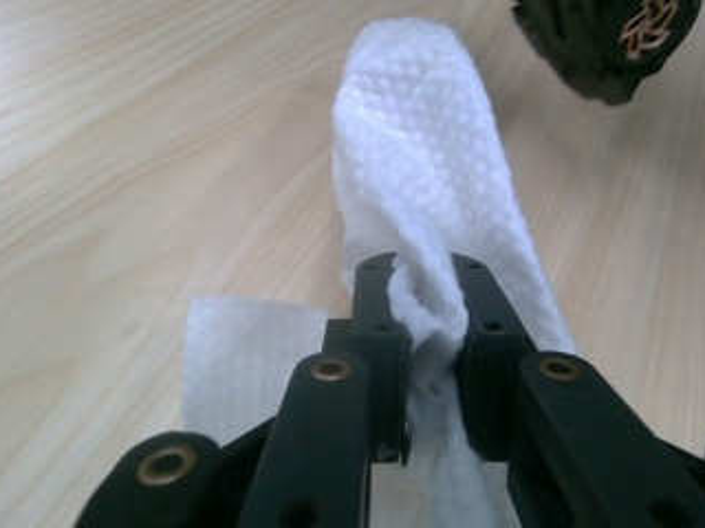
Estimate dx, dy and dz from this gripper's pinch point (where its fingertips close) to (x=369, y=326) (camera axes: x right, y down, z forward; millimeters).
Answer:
(-12, 3, -34)

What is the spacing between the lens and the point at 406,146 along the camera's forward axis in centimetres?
11.5

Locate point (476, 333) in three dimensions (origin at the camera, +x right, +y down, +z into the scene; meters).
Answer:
(0.020, 0.011, 0.075)

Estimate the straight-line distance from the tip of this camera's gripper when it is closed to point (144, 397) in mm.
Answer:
67

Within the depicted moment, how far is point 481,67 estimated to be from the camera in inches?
8.41

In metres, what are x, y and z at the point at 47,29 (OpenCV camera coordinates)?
(-0.106, -0.082, 0.170)

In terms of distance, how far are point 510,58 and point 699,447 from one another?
17.8cm

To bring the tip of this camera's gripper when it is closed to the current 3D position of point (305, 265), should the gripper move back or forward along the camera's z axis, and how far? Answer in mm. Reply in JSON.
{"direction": "forward", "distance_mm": 28}

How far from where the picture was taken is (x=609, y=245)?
0.560 feet

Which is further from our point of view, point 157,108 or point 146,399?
point 157,108

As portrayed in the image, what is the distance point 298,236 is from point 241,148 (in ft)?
0.127

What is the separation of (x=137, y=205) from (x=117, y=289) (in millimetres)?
28

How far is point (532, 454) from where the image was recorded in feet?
0.227

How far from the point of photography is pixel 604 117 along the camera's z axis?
0.703 ft

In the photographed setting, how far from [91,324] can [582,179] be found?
0.581 ft

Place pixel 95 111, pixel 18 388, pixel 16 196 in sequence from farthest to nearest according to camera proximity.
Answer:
1. pixel 95 111
2. pixel 16 196
3. pixel 18 388

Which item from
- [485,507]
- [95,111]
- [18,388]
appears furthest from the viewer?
[95,111]

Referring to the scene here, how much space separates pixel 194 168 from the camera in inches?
5.96

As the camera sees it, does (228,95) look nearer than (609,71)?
No

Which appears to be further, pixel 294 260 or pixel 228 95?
pixel 228 95

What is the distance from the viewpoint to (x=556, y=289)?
0.155 meters

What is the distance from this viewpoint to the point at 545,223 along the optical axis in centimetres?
17.0

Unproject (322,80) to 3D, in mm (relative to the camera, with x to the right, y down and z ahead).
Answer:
(-11, -72, 186)

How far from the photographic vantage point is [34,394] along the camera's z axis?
109 mm

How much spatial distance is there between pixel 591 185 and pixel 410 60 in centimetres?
11.0

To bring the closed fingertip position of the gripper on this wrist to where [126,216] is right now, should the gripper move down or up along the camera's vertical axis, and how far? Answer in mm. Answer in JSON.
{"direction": "up", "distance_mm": 21}
